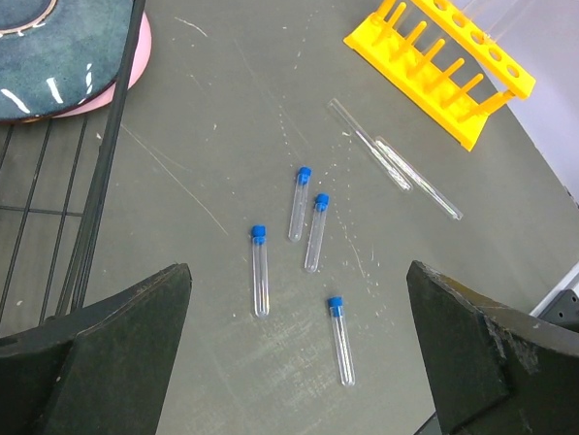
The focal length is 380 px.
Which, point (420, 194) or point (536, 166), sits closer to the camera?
point (420, 194)

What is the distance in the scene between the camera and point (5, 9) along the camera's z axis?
0.302m

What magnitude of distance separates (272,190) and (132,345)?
0.311m

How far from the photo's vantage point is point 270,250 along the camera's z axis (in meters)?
0.380

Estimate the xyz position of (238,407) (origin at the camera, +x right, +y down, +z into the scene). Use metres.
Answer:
(-0.044, 0.162, 0.320)

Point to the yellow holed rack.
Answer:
[435,63]

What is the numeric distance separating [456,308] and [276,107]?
38.1cm

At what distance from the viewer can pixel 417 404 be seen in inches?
14.88

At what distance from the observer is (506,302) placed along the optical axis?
46.8 cm

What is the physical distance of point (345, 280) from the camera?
398mm

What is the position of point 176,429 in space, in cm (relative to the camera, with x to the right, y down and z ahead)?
(-9.1, 16.9, 29.8)

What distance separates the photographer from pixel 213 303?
1.126 feet

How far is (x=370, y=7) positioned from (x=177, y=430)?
0.599 metres

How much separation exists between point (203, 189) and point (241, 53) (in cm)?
18.6

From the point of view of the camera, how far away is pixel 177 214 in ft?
1.182

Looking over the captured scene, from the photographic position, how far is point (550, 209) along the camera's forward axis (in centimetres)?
56.4

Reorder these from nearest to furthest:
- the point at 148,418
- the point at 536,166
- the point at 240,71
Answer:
the point at 148,418, the point at 240,71, the point at 536,166

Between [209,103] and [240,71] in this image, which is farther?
[240,71]
